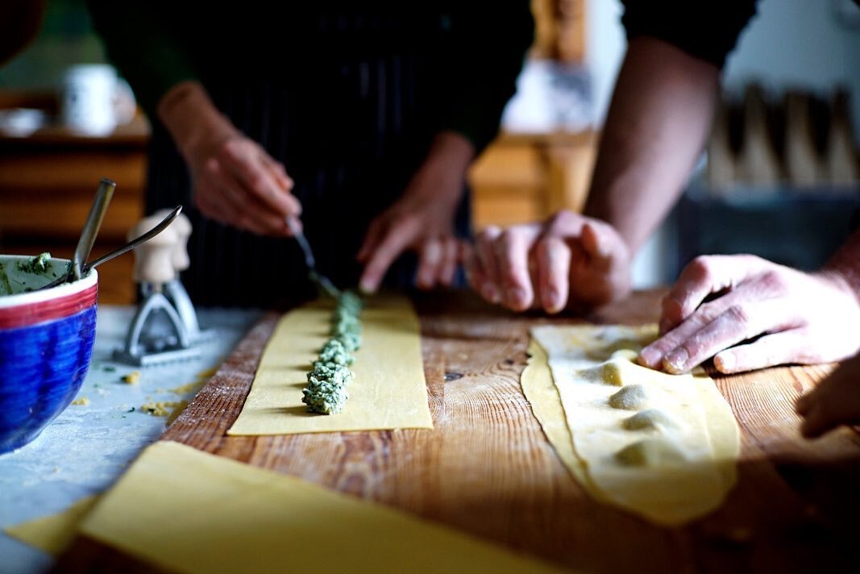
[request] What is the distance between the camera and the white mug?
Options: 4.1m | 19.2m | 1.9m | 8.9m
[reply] 1.9m
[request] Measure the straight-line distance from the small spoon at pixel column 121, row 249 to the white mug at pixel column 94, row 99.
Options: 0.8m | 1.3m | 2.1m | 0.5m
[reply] 1.3m
